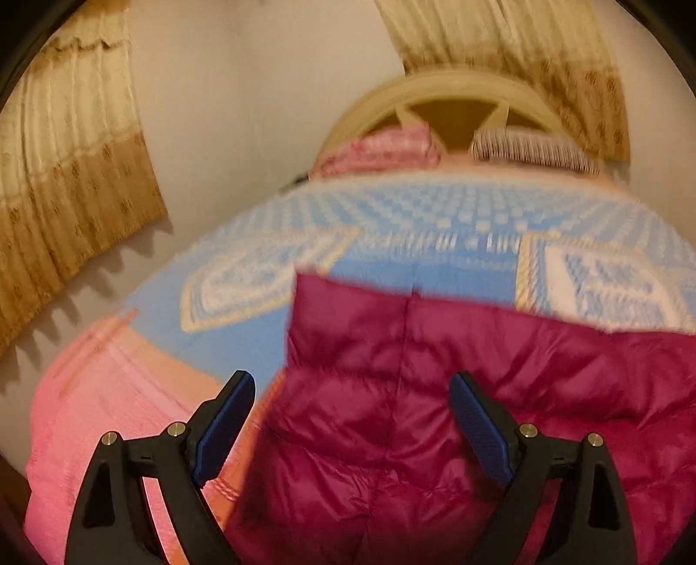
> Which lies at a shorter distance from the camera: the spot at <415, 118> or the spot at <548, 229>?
The closer one is the spot at <548, 229>.
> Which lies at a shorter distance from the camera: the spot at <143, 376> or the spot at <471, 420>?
The closer one is the spot at <471, 420>.
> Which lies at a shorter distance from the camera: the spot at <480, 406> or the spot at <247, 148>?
The closer one is the spot at <480, 406>.
